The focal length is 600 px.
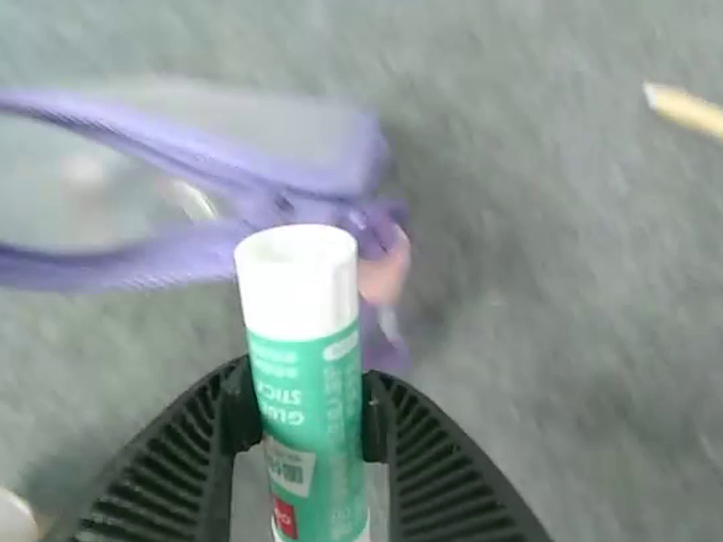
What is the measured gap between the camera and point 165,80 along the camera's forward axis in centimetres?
36.3

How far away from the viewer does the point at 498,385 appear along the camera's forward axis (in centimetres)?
29.2

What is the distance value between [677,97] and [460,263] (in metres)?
0.153

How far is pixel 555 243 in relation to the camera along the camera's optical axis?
0.314m

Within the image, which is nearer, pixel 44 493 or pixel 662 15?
pixel 44 493

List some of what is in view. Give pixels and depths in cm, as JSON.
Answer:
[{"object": "green-and-white glue stick", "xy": [300, 378], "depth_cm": 11.3}]

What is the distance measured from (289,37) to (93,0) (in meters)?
0.133

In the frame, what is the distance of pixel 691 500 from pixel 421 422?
0.218 meters

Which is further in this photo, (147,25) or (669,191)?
(147,25)

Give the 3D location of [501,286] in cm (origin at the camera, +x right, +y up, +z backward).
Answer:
(7.1, -0.8, -30.8)

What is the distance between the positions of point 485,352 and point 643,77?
18.1 centimetres

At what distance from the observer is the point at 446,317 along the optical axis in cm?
30.5

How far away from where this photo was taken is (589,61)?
34.7 cm

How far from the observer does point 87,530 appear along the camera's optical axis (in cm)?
8.1

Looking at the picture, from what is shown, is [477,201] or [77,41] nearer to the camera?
[477,201]

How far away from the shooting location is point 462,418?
288 mm

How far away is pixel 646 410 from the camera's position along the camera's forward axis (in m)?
0.283

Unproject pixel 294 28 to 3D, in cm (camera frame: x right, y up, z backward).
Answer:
(-4.0, 14.7, -36.8)
